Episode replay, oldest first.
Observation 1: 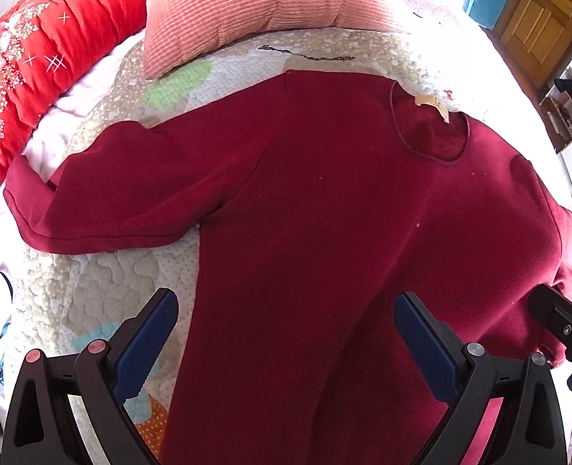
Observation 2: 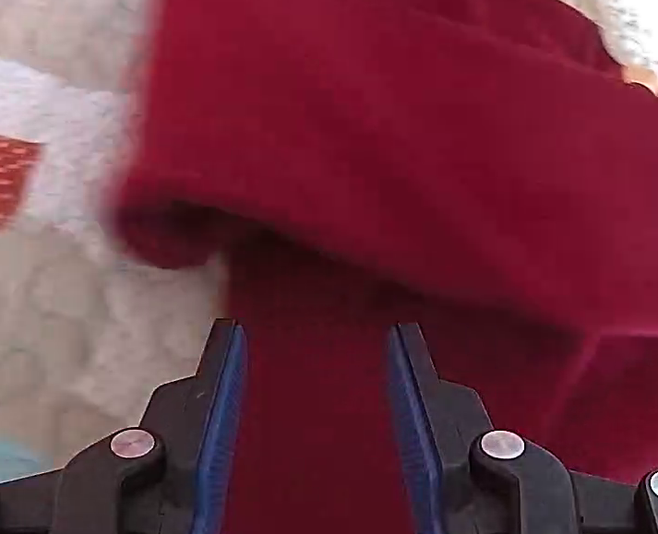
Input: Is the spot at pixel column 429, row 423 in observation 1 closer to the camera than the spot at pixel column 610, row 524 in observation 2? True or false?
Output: False
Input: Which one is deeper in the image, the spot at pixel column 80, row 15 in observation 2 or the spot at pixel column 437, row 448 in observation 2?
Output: The spot at pixel column 80, row 15 in observation 2
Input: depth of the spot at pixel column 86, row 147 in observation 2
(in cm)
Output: About 18.4 cm
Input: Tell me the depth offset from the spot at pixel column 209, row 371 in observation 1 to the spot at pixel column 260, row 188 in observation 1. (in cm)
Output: About 4.4 cm
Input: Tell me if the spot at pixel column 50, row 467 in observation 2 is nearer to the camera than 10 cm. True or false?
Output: False
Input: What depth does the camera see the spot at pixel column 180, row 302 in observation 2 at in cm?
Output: About 18.1 cm
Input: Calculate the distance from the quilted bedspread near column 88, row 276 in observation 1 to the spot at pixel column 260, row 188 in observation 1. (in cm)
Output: About 17.6 cm
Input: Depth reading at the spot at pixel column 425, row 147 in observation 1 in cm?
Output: About 22.2 cm
